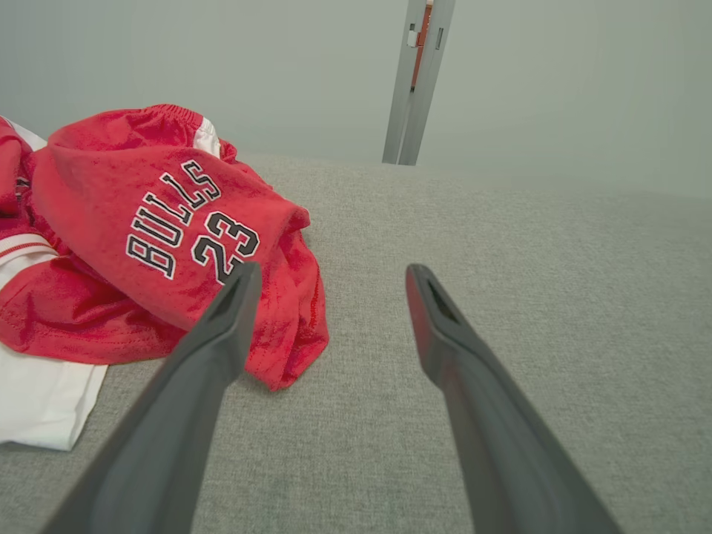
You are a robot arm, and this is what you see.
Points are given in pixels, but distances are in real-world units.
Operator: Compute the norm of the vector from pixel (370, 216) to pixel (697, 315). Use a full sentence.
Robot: In the real scene, pixel (370, 216) and pixel (697, 315) are separated by 253 mm, point to point.
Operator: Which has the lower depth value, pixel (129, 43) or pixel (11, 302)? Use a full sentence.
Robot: Of pixel (129, 43) and pixel (11, 302), the one in front from the camera's view is pixel (11, 302).
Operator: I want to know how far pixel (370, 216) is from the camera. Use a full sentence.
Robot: From the lens, pixel (370, 216) is about 327 mm away.
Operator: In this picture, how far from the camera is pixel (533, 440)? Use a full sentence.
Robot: Relative to the camera, pixel (533, 440) sits at a depth of 64 mm.
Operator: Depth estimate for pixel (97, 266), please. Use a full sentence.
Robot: From where the picture was taken, pixel (97, 266) is about 165 mm away.
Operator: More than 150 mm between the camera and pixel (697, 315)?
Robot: Yes
